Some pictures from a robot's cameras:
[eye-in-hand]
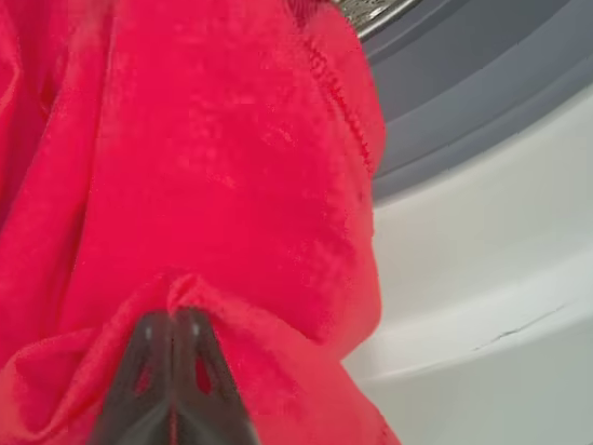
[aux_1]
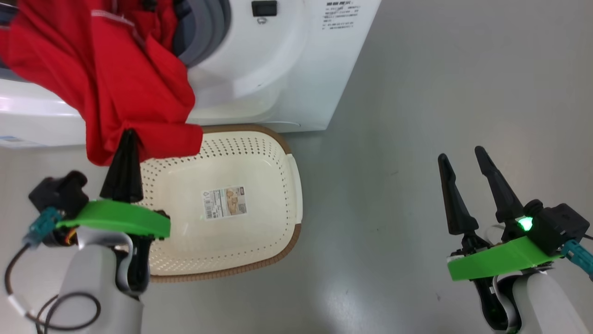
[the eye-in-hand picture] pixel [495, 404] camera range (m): 0.253
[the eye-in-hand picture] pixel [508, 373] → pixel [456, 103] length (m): 0.125
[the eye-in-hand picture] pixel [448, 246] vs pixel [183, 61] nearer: pixel [183, 61]
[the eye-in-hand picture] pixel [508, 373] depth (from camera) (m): 0.233
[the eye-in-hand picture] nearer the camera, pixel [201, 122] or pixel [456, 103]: pixel [201, 122]
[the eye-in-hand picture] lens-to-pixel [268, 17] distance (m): 0.123
